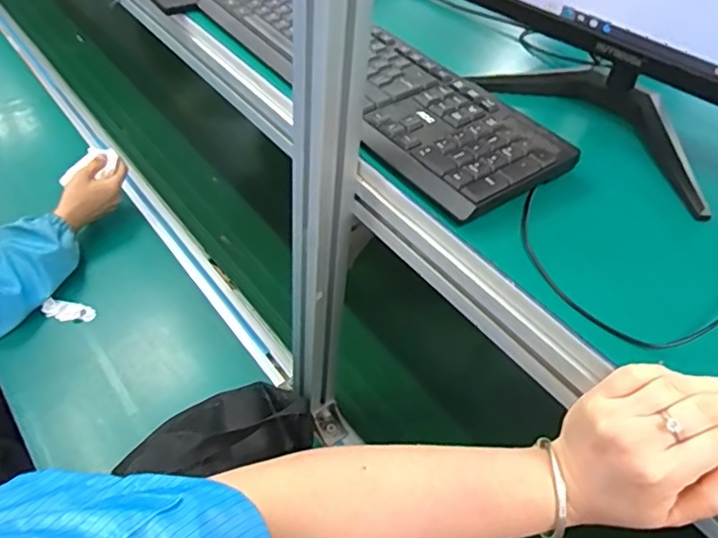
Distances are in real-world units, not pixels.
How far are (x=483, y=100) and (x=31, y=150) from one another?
1008 mm

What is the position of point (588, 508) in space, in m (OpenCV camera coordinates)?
(0.143, 0.150, 0.358)

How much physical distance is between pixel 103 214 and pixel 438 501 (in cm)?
79.2

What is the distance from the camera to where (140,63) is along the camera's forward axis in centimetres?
200.5

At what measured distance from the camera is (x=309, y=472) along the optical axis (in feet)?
1.213

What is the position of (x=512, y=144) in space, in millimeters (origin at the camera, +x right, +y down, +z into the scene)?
(127, -103, 474)

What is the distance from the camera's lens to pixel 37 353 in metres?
0.796

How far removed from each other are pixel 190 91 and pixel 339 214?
1094mm

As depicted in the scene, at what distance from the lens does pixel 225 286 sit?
0.901 m

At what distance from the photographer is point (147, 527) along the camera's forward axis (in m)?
0.297

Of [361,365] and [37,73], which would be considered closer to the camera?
[361,365]

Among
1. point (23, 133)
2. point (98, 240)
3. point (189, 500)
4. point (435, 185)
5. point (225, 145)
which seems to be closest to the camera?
point (189, 500)

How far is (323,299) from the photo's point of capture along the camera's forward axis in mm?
586

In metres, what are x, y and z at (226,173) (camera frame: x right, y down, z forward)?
(-0.291, -0.211, 1.261)

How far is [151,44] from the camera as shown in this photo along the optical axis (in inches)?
77.42

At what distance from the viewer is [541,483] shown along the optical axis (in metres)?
0.374

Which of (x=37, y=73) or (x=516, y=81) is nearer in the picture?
(x=516, y=81)

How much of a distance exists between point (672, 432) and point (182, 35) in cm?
61.9

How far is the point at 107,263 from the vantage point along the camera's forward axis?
922 mm

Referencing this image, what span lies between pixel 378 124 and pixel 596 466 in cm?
30.8

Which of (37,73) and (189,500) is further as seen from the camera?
(37,73)

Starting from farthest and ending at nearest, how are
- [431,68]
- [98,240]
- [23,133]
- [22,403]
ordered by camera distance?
[23,133], [98,240], [22,403], [431,68]

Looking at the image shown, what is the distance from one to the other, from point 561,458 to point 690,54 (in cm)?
34.9
